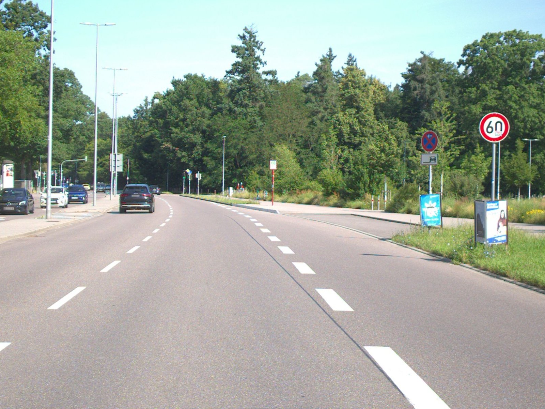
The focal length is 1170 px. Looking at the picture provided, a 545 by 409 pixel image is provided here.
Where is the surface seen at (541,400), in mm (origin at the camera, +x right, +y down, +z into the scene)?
(2021, 1460, 8792)

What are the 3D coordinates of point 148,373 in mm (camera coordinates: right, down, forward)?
(-1011, 1369, 9529)

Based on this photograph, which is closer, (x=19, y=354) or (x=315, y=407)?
(x=315, y=407)

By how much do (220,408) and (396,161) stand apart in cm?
7170

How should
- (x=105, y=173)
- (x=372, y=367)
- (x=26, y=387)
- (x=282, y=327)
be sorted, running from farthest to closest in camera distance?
1. (x=105, y=173)
2. (x=282, y=327)
3. (x=372, y=367)
4. (x=26, y=387)

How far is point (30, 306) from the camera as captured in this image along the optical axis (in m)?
14.4

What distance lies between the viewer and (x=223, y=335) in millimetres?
11807

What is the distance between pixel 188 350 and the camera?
10753 millimetres

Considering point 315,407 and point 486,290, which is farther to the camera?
point 486,290

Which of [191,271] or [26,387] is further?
[191,271]

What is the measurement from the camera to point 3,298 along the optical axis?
15254 mm

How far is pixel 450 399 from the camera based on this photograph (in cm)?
848

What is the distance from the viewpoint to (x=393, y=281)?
62.0 feet

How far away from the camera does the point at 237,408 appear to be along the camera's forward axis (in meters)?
8.07

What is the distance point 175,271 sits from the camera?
20.3 meters

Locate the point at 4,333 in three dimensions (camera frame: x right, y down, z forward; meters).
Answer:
(-2.71, 1.30, 11.79)

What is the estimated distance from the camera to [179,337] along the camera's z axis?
1153cm

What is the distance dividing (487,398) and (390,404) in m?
0.87

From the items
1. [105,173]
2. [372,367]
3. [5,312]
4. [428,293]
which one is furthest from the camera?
[105,173]

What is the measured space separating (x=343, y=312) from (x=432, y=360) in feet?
12.1

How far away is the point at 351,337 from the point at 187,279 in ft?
23.8

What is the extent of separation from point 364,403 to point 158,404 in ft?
4.76

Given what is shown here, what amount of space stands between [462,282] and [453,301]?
11.1 ft
